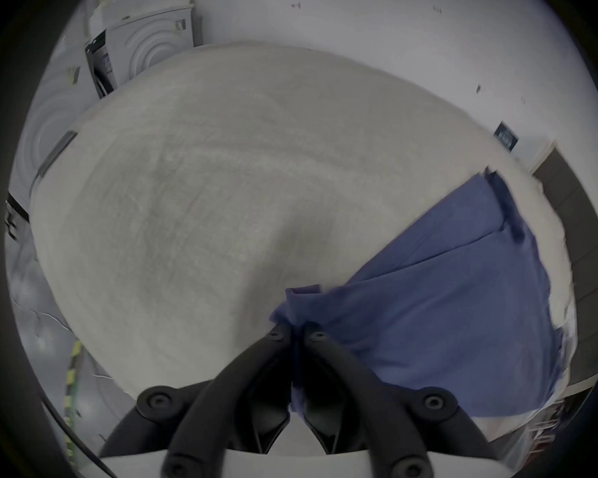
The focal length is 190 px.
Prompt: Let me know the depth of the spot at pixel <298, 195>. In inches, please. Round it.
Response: 6 in.

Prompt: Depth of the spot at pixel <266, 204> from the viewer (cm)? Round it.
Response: 15 cm.

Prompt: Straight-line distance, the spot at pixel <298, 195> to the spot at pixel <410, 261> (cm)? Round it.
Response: 11 cm.

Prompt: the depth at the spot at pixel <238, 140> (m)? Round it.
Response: 0.19 m.

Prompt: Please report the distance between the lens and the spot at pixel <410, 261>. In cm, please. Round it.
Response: 15 cm.

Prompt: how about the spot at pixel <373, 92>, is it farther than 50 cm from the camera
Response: No.

